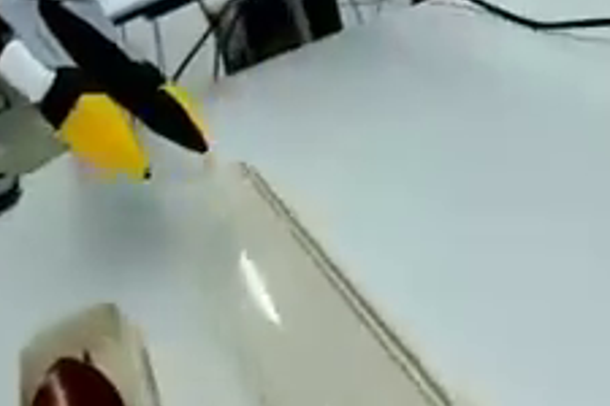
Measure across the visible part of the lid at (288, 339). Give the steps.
Actual size ≈ 5.8 cm
Edges: (242, 378), (353, 286)
Size in pixels = √((353 − 242)² + (378 − 286)²) = 144 px
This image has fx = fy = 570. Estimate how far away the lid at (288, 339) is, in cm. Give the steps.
Distance = focal length × actual size ÷ size in pixels = 570 × 5.8 ÷ 144 = 23.0 cm
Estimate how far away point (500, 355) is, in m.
0.181
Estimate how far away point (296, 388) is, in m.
0.195
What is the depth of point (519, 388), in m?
0.167
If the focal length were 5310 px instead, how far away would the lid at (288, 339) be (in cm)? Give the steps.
Distance = focal length × actual size ÷ size in pixels = 5310 × 5.8 ÷ 144 = 213.9 cm
